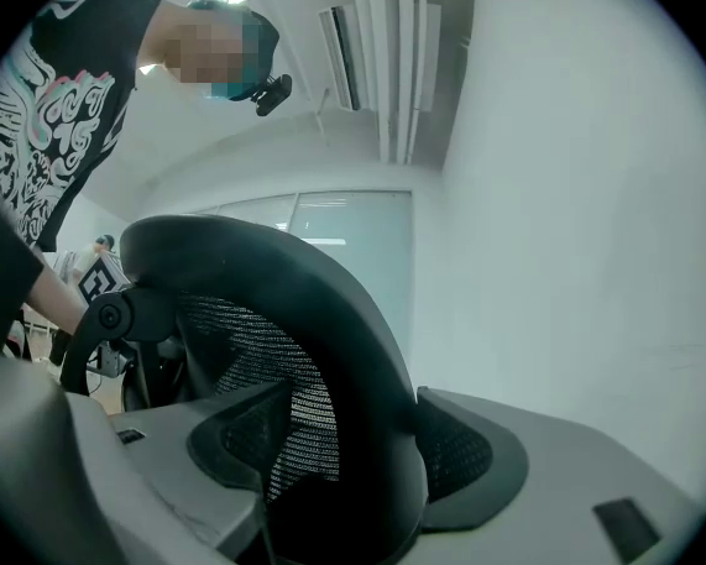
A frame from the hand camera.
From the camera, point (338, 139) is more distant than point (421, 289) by 0.6 meters.
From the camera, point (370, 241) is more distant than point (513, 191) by 0.9 meters.
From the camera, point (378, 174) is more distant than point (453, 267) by 0.4 meters.
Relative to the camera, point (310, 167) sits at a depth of 1.8 meters.
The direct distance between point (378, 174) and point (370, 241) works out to 0.7 meters.
